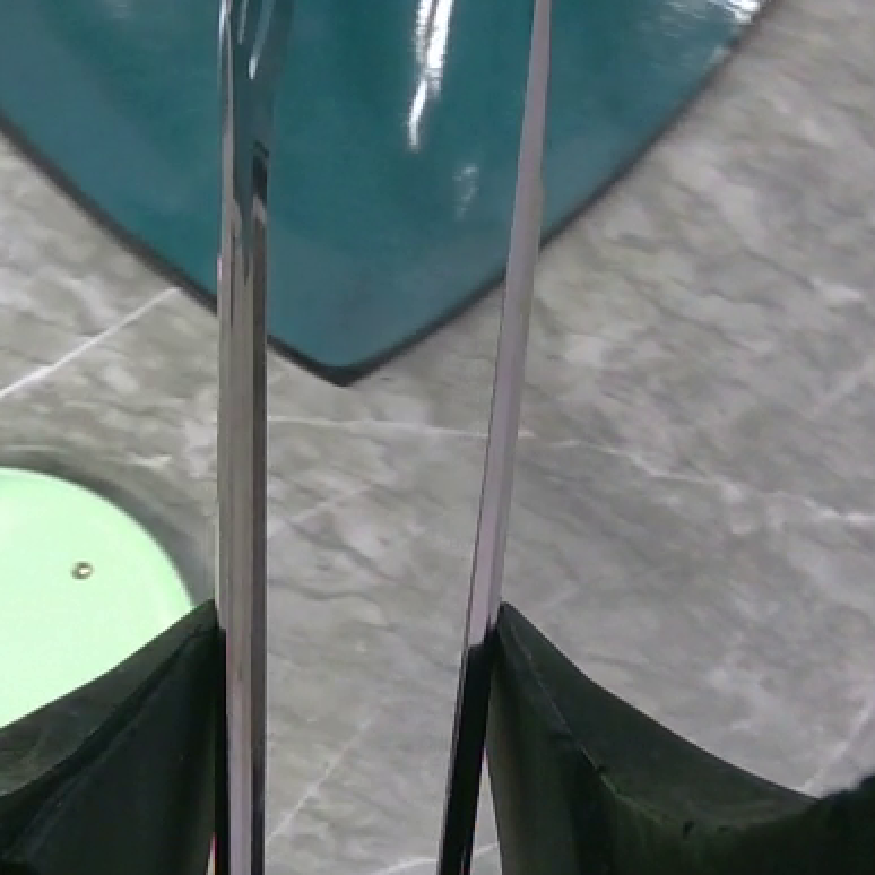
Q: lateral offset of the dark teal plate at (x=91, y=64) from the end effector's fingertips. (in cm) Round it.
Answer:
6 cm left.
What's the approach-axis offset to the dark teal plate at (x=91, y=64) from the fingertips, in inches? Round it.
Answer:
About 5 in.
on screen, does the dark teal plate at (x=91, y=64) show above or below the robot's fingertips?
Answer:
Above.
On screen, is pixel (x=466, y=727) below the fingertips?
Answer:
Yes.
